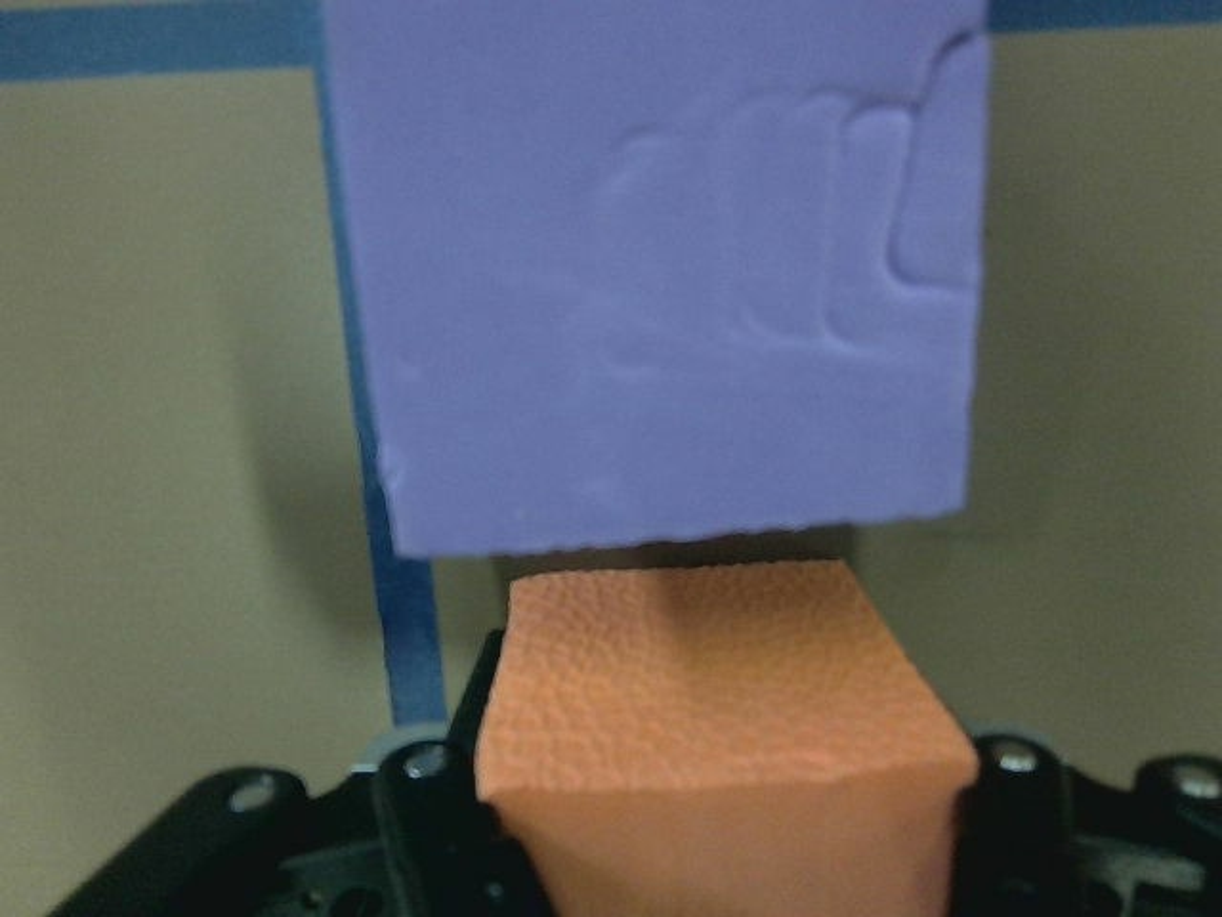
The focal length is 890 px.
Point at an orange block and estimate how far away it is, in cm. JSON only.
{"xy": [707, 669], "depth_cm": 12.5}
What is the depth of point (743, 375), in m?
0.086
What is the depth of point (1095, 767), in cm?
16.9
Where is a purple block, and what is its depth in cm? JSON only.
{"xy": [650, 268], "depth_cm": 8.4}
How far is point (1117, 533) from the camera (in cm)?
15.8
